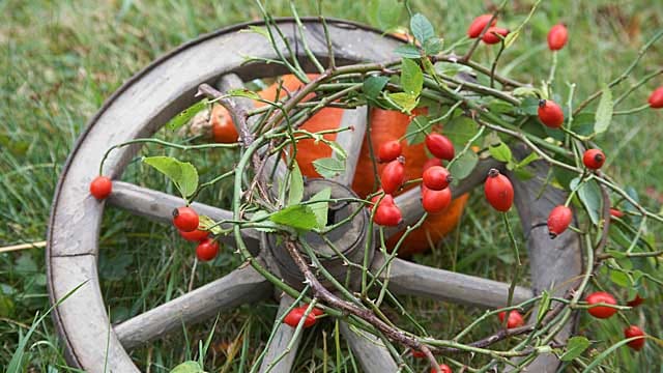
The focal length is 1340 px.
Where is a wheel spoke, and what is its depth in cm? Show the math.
Pixel: (447, 284)
Edge pixels: (372, 269), (527, 298)
Size in the image = √((527 - 372)² + (298 - 269)²) = 158 px
Physical size ≈ 10.0 cm
Depth = focal length · physical size / size in the image = 1340 · 10.0 / 158 = 84.8 cm
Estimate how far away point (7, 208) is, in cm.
95.7
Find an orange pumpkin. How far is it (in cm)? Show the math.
Pixel: (365, 166)
Edge pixels: (271, 85), (450, 230)
Size in the image = √((450 - 271)² + (230 - 85)²) = 230 px
Physical size ≈ 15.6 cm
Depth = focal length · physical size / size in the image = 1340 · 15.6 / 230 = 90.9 cm
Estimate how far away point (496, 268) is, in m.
0.972
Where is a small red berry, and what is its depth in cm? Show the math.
Pixel: (498, 191)
Edge pixels: (491, 169), (506, 211)
Size in the image = √((506 - 491)² + (211 - 169)²) = 45 px
Physical size ≈ 2.4 cm
Depth = focal length · physical size / size in the image = 1340 · 2.4 / 45 = 71.5 cm
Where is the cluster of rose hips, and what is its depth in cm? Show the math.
Pixel: (429, 178)
Edge pixels: (373, 216), (453, 144)
Size in the image = √((453 - 373)² + (216 - 144)²) = 108 px
Physical size ≈ 5.9 cm
Depth = focal length · physical size / size in the image = 1340 · 5.9 / 108 = 73.2 cm
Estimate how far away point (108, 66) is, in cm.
112.2
